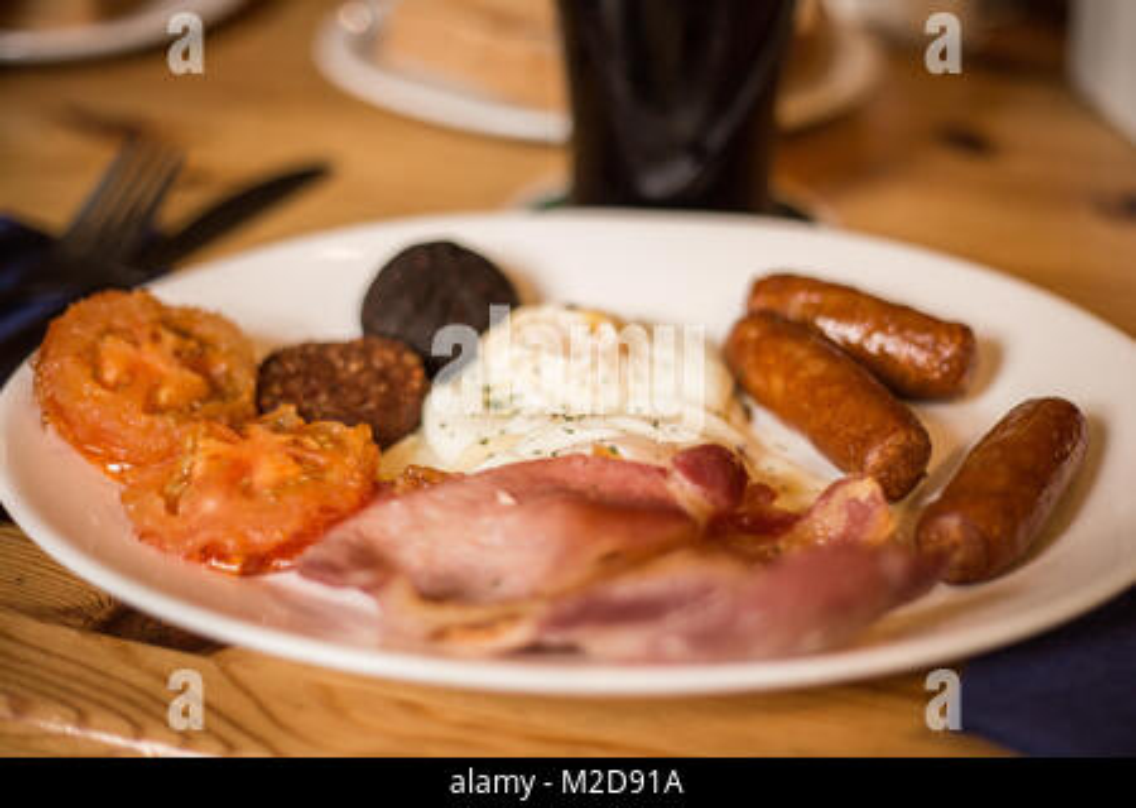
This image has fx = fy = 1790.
How long is the grilled tomato half near <253, 491>, measured along its longest visible side? A rough figure will do. Write numbers in words.
sixty-five millimetres

How long is the sausage near <877, 334>, measured along its longest visible side? A rough figure will do. Write numbers in words.
sixty-seven millimetres

Confirm or deny: the slice of black pudding near <432, 296> is wider than 20 millimetres. Reply YES or NO.
YES

How far does the slice of black pudding near <432, 296> sit from the sausage near <877, 334>? A rough figure will do. Write numbers in words.
one hundred thirty-two millimetres

